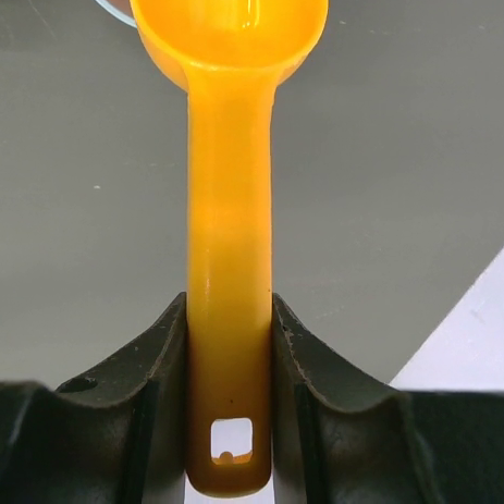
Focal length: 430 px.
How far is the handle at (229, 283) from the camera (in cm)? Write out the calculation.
Actual size ≈ 2.1 cm
Edges: (188, 282), (270, 284)
Size in pixels = √((270 − 188)² + (284 − 282)²) = 82 px
Depth = focal length × actual size / size in pixels = 430 × 2.1 / 82 = 11.0 cm
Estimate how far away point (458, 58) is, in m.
0.25
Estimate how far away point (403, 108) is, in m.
0.27
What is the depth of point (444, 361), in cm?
49.1
